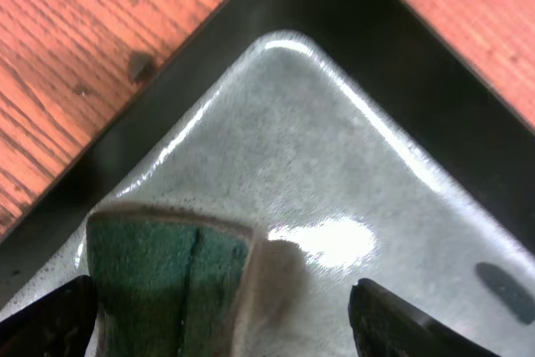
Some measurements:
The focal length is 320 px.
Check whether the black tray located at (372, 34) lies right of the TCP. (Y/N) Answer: Y
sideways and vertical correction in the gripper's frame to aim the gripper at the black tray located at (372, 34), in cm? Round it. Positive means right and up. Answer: [5, 7]
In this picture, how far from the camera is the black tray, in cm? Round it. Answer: 10
